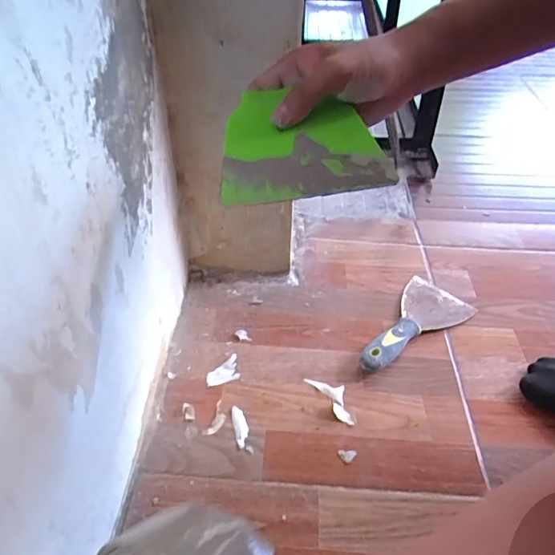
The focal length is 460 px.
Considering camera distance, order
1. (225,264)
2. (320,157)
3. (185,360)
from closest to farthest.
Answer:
(320,157) < (185,360) < (225,264)

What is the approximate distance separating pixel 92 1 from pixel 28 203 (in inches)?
6.37

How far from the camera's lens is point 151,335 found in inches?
20.28

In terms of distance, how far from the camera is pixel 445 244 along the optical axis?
758 mm

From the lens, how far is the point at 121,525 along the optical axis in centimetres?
42.4

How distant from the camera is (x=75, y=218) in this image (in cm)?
31.3

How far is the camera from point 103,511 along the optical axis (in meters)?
0.382

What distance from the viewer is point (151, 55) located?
1.480 feet

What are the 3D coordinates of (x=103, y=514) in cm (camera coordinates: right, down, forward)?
(-14.3, 19.6, 38.2)

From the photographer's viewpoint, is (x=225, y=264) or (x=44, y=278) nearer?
(x=44, y=278)

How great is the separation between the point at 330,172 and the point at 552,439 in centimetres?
40.0

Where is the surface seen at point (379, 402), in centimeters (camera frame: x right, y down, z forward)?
(11.9, 14.6, 54.1)

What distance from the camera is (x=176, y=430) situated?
0.505 m

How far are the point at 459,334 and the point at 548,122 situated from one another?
842mm

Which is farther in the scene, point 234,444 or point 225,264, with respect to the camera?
point 225,264

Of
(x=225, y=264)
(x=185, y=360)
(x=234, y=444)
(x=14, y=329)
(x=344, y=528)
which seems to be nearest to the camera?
(x=14, y=329)

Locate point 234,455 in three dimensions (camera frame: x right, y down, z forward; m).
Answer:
(-0.045, 0.186, 0.486)

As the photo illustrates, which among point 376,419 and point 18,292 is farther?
point 376,419

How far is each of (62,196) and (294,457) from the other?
346 mm

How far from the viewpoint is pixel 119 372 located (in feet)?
1.380

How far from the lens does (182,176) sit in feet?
1.907

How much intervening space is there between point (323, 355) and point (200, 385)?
157 mm

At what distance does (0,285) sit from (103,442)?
200 mm
